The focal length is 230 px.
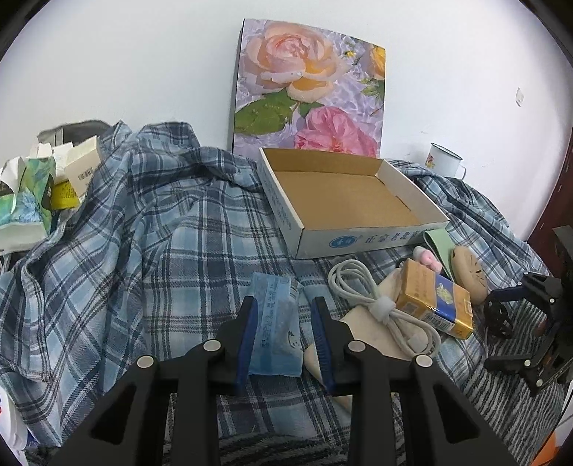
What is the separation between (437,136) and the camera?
56.7 cm

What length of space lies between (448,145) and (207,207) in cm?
79.3

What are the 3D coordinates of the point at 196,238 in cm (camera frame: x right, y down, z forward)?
(-8.7, 0.5, 20.7)

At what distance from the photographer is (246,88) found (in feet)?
1.089

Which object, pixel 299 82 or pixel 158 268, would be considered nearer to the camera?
pixel 158 268

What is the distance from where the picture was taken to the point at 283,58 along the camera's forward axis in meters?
0.321

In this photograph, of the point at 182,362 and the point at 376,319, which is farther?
the point at 376,319

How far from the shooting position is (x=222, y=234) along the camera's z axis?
0.739 feet

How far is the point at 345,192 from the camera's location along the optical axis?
33.5 centimetres

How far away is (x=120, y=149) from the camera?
0.263 m

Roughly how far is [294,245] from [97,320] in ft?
0.598

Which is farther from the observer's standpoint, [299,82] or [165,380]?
[299,82]

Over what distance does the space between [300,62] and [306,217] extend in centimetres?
30.1

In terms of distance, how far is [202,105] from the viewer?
383 millimetres

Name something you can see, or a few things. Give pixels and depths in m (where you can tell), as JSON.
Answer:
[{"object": "light blue tissue packet", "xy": [275, 327], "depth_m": 0.124}, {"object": "open cardboard box", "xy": [342, 195], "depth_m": 0.328}, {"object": "enamel mug", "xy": [444, 164], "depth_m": 0.478}, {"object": "white cable", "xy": [379, 309]}, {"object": "plaid shirt", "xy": [166, 246], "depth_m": 0.186}]

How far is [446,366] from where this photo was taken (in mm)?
136

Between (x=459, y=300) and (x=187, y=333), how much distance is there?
0.240 metres

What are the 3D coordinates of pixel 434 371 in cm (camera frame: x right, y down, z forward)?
(5.0, 4.6, 5.3)
